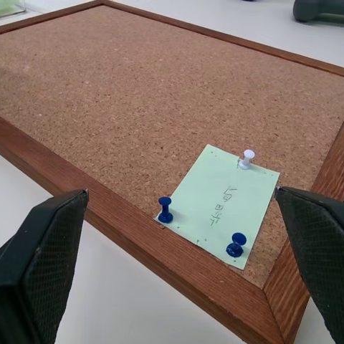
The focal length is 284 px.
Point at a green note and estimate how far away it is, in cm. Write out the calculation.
Position in the image: (223, 205)
Endpoints: (176, 187), (261, 222)
Apparent size = sqrt((261 - 176)^2 + (222 - 187)^2) = 92 px
True size ≈ 5.0 cm
Distance from the camera = focal length * true size / apparent size = 284 * 5.0 / 92 = 15.4 cm
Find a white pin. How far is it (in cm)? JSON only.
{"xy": [246, 157], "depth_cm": 17.3}
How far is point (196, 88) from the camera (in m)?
0.251
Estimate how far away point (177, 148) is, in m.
0.193
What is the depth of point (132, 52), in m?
0.301
